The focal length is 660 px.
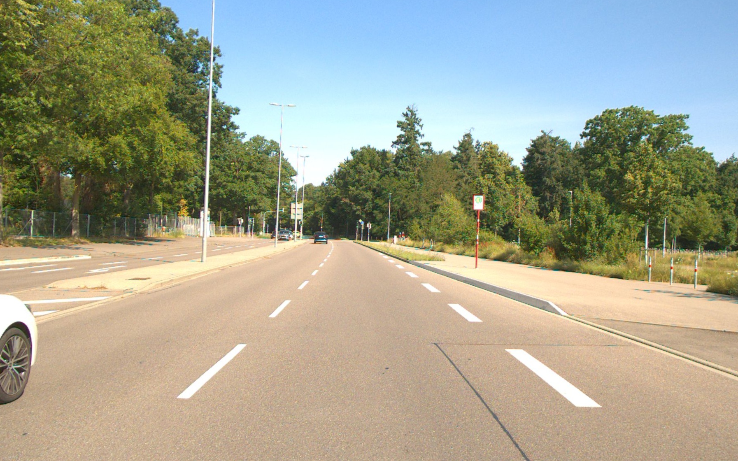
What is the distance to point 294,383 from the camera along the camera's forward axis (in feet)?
23.1

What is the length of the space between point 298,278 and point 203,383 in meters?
15.5

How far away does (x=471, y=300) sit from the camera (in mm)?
15876

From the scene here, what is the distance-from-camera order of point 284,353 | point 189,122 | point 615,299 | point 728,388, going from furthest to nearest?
point 189,122
point 615,299
point 284,353
point 728,388

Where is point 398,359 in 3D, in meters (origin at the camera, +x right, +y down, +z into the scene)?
(0.36, 1.53, 8.30)

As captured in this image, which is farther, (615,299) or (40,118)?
(40,118)

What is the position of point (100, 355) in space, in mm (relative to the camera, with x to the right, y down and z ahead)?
(-3290, 1463, 8216)

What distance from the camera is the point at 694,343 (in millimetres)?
9934

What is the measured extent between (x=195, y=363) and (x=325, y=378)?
5.56 feet

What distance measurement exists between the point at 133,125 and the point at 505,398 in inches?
1923

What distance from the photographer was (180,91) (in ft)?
183

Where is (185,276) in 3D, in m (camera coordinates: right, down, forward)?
(-5.75, 1.37, 20.98)

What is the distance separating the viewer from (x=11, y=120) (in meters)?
34.6

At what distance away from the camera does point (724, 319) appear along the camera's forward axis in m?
12.6

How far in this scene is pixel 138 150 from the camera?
46516mm

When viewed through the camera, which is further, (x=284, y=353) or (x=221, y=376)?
(x=284, y=353)

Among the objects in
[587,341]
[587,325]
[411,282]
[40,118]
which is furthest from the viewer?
[40,118]

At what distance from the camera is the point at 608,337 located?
34.4 ft

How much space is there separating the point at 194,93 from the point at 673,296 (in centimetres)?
5233

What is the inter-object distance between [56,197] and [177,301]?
49.6 metres

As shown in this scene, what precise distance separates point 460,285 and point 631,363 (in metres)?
12.5

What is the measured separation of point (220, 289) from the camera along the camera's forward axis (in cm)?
1774

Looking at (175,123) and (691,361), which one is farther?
(175,123)
